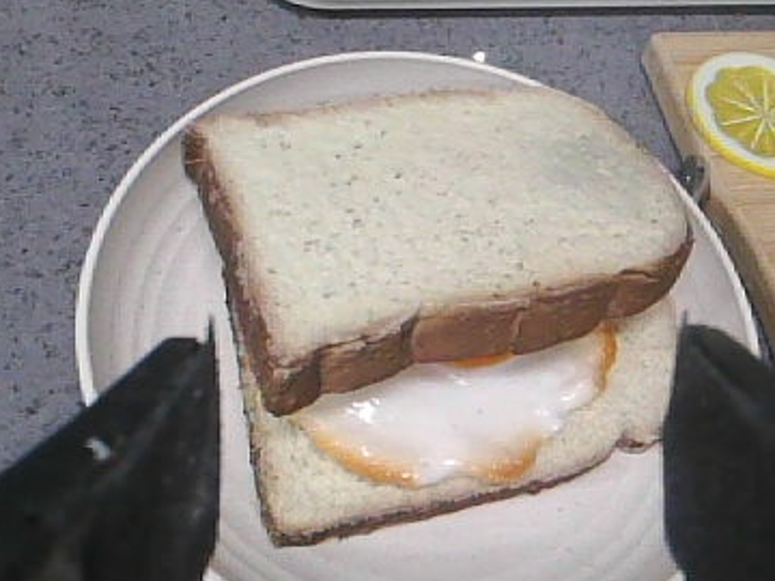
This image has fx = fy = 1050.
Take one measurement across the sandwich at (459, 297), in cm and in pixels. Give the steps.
Actual size ≈ 13.1 cm
Edges: (414, 94), (503, 495)
Size in the image = √((503 − 414)² + (495 − 94)²) = 411 px
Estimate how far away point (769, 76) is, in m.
0.41
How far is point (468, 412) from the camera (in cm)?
29.1
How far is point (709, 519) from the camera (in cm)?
10.1
